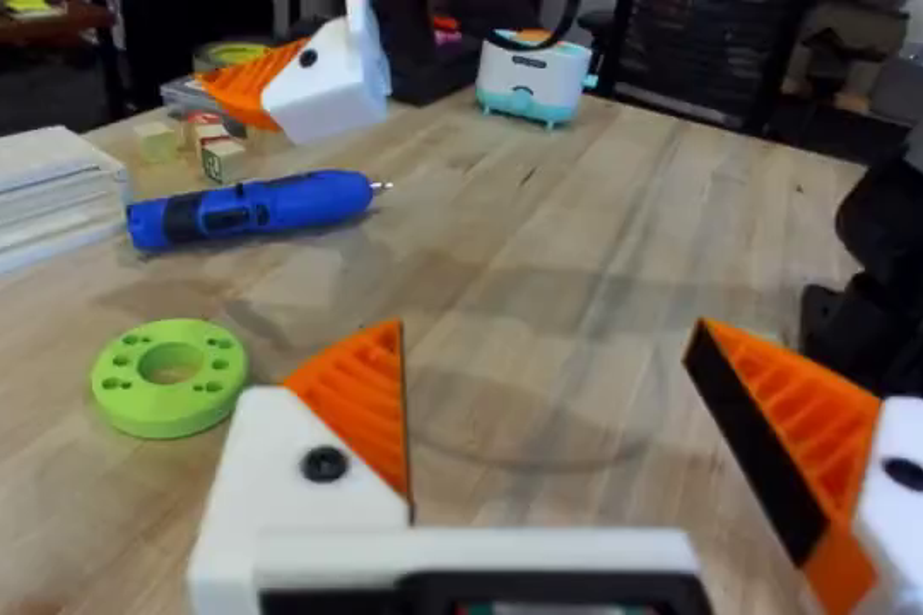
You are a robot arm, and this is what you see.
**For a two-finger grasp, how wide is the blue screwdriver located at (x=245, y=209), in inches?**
roughly 1.7in

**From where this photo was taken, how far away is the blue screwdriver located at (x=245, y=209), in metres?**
Approximately 0.496m.

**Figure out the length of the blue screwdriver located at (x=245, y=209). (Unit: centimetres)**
It's 20.9cm long.

